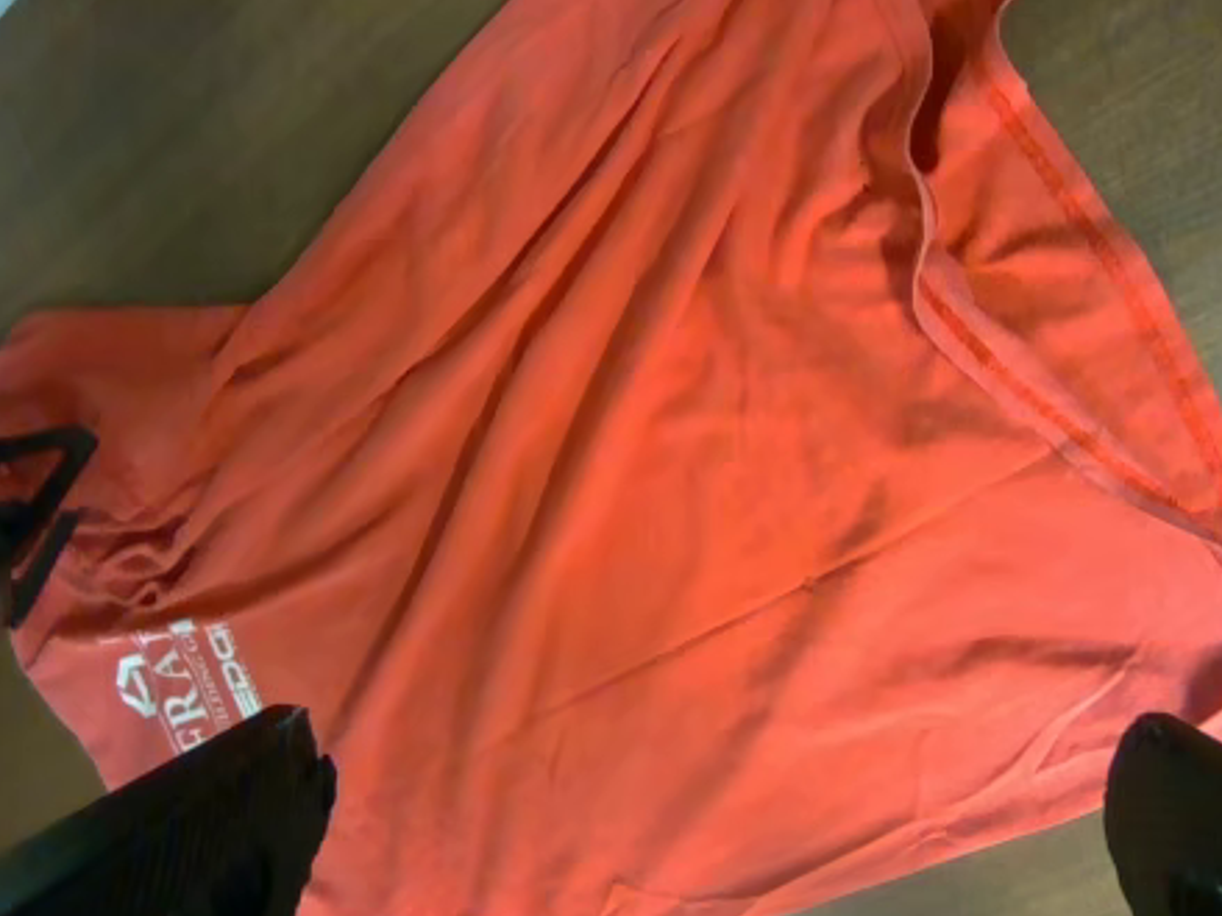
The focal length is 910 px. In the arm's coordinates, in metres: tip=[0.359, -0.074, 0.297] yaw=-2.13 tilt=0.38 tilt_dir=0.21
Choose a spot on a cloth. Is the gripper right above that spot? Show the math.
Cloth: at (688, 483)
Spot straight below the gripper: (908, 401)
Error right in the image: about -0.097 m
Error up in the image: about -0.042 m
Image right, in the arm's axes = (cos(yaw), sin(yaw)) = (cos(-2.13), sin(-2.13)) = (-0.531, -0.848)
Image up, in the arm's axes = (-sin(yaw), cos(yaw)) = (0.848, -0.531)
Move = error right * image right + error up * image up = -0.097 * (-0.531, -0.848) + (-0.042) * (0.848, -0.531) = (0.016, 0.105) m
Target = tip + move = (0.359, -0.074) + (0.016, 0.105) = (0.375, 0.031) m
Distance to move = sqrt(0.016^2 + 0.105^2) = 0.106 m
Lined up (within 0.02 m)? 0.106 >= 0.02, so no
